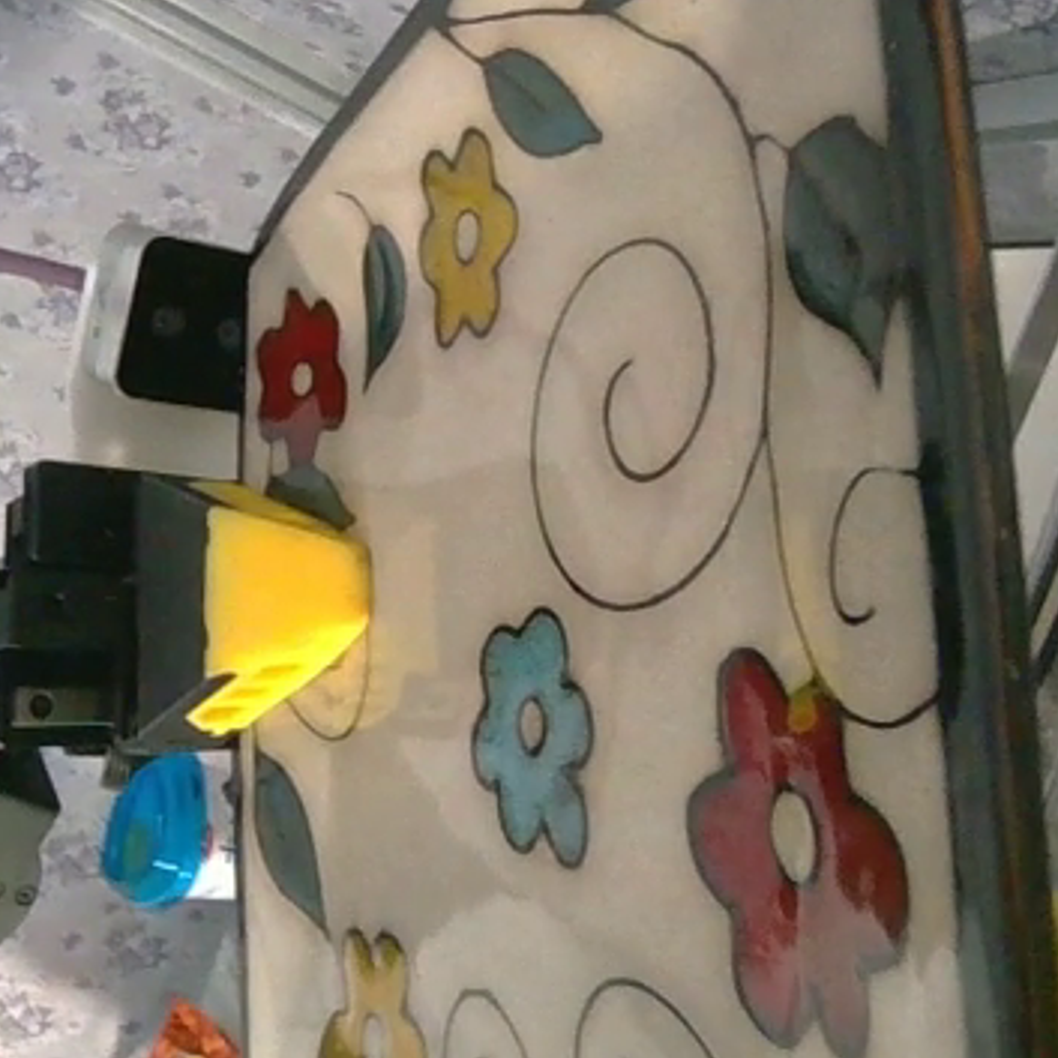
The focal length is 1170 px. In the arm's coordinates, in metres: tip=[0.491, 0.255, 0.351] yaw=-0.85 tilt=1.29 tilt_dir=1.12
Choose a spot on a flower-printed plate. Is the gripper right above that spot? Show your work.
Flower-printed plate: at (645, 879)
Where the gripper would land: (753, 1024)
Offset right in the image ≈ -0.015 m
Offset up in the image ≈ 0.020 m
Image right, in the arm's axes = (cos(yaw), sin(yaw)) = (cos(-0.85), sin(-0.85)) = (0.660, -0.751)
Image up, in the arm's axes = (-sin(yaw), cos(yaw)) = (0.751, 0.660)
Move = offset right * image right + offset up * image up = -0.015 * (0.660, -0.751) + 0.020 * (0.751, 0.660) = (0.005, 0.024) m
Goal = tip + move = (0.491, 0.255) + (0.005, 0.024) = (0.496, 0.279) m
Distance to move = sqrt(0.005^2 + 0.024^2) = 0.025 m
Lined up (within 0.02 m)? 0.025 >= 0.02, so no
